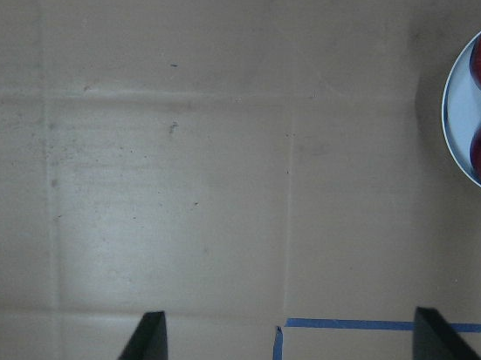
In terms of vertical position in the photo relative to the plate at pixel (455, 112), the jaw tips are further down.
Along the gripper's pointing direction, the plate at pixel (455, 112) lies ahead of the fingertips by 24.2 cm.
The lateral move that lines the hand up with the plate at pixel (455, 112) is 18.0 cm right.
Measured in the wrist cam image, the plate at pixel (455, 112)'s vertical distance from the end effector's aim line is 9.6 cm up.
